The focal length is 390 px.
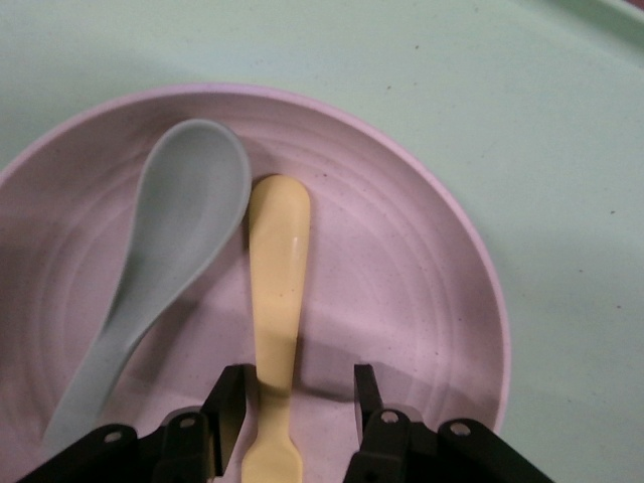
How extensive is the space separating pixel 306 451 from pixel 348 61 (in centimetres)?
15.8

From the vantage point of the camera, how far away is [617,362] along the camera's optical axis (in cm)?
16.4

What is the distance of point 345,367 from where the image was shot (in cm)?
15.9

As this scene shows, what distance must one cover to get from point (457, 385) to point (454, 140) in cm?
9.7

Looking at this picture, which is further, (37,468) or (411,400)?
(411,400)

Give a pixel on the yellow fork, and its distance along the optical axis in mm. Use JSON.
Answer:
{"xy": [277, 302], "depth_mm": 147}

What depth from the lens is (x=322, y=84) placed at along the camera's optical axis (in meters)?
0.142

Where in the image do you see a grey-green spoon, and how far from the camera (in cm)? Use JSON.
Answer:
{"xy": [166, 252], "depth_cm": 14.1}

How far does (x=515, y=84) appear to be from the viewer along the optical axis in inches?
5.64

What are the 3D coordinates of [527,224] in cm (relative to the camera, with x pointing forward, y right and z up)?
(15.3, 8.0, 0.7)

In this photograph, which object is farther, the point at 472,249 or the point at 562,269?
the point at 562,269

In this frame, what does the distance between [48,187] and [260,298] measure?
0.081 metres

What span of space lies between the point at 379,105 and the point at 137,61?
8.9cm

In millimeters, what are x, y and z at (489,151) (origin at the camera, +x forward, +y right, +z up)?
(147, 63, 35)

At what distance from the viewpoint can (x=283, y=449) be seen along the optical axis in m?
0.160

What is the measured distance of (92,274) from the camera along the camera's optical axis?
0.489 feet

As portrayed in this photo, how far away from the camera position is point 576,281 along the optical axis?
15.8cm

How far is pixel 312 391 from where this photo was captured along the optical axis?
0.527ft

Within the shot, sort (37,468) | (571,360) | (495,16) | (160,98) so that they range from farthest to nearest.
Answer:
(571,360) → (495,16) → (160,98) → (37,468)
